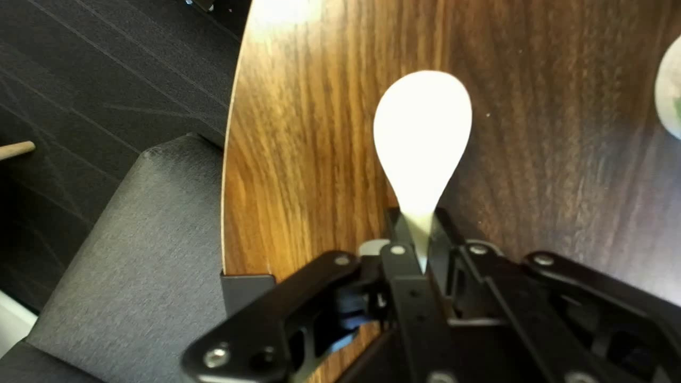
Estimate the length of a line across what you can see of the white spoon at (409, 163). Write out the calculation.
Physical size ~ 3.1 cm
Edges: (377, 153), (449, 177)
Size in pixels = sqrt((449 - 377)**2 + (177 - 153)**2) = 76 px
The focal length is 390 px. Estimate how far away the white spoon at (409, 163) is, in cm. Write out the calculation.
Distance = focal length * physical size / size in pixels = 390 * 3.1 / 76 = 15.9 cm
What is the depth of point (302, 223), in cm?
18.8
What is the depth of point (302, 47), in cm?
16.0
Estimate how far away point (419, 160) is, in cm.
15.7
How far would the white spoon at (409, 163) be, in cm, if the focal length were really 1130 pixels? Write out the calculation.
Distance = focal length * physical size / size in pixels = 1130 * 3.1 / 76 = 46.1 cm
